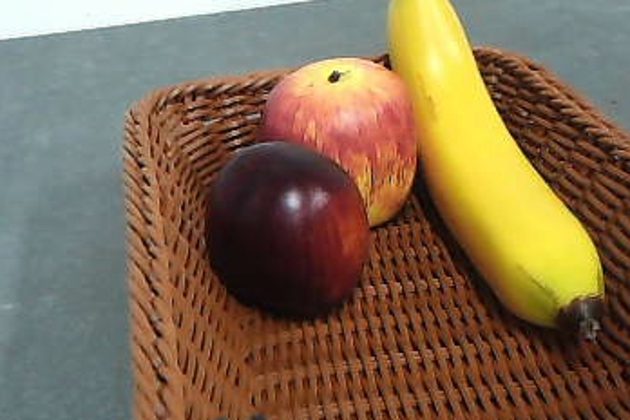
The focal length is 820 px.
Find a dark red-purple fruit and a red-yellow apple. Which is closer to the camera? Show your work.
Dark red-purple fruit: pixel (285, 225), depth ≈ 29.6 cm
Red-yellow apple: pixel (344, 127), depth ≈ 33.7 cm
Depths: 29.6 < 33.7
Closer: dark red-purple fruit
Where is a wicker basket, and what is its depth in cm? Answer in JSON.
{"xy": [190, 353], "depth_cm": 24.6}
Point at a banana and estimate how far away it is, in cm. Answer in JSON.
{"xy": [480, 165], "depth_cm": 33.2}
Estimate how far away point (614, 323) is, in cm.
29.4
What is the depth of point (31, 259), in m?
0.394
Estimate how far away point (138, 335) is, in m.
0.242
